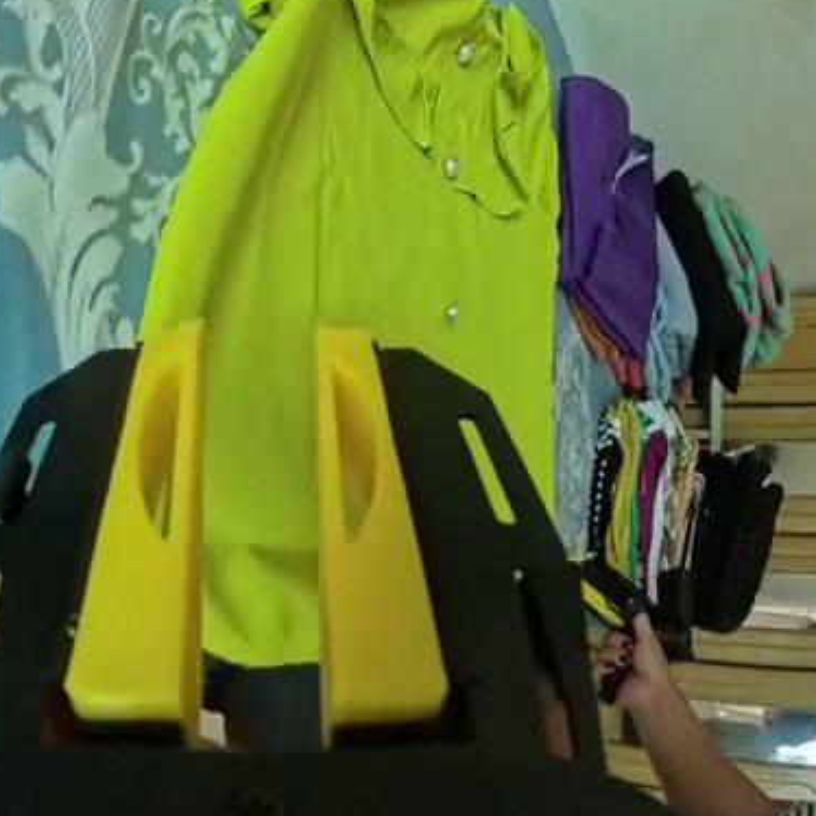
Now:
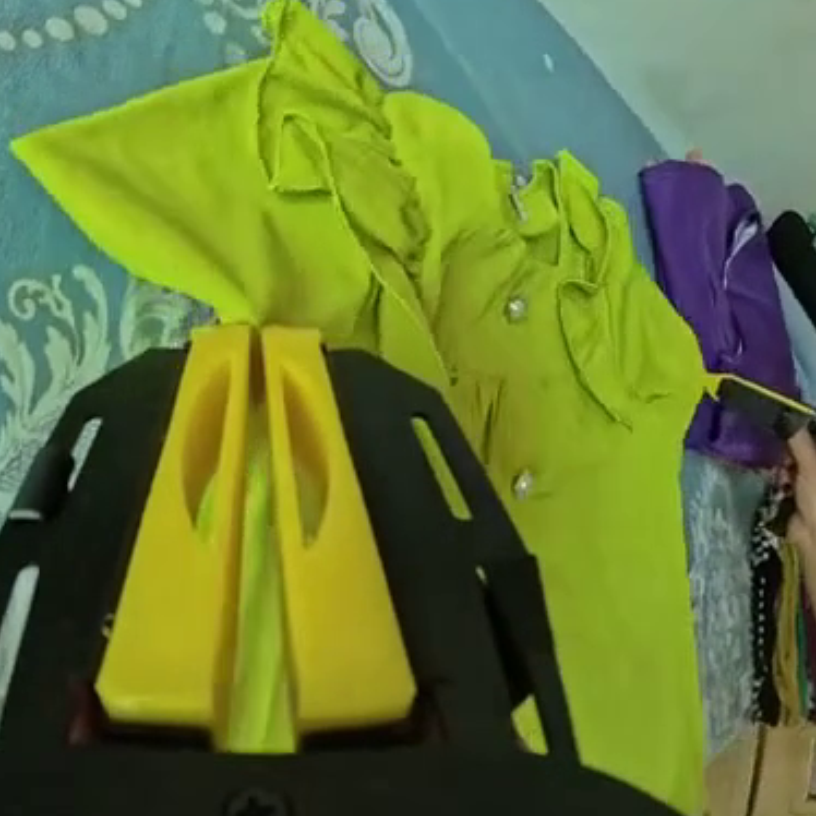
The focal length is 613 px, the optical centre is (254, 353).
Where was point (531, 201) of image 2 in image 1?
[488, 8]
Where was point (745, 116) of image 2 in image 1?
[656, 85]
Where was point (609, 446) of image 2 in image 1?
[511, 206]
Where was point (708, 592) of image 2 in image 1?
[564, 420]
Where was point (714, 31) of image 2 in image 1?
out of view
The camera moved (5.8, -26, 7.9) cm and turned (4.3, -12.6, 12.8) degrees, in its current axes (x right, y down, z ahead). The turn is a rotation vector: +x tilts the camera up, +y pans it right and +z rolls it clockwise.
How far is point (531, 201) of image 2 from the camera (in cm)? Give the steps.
Same point in image 1: (488, 8)
Lens distortion: too large to triangulate
Depth by eye ≈ 48.2 cm
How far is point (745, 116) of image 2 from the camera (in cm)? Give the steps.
Same point in image 1: (656, 85)
Lens distortion: too large to triangulate
Depth by eye ≈ 78.9 cm
